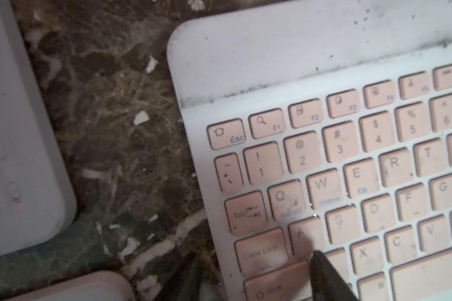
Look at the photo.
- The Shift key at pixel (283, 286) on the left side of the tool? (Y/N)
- N
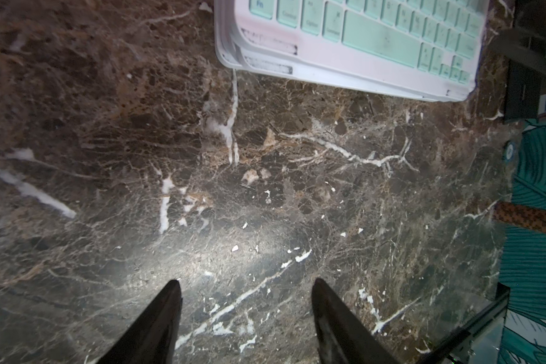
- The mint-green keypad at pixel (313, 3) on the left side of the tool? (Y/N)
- N
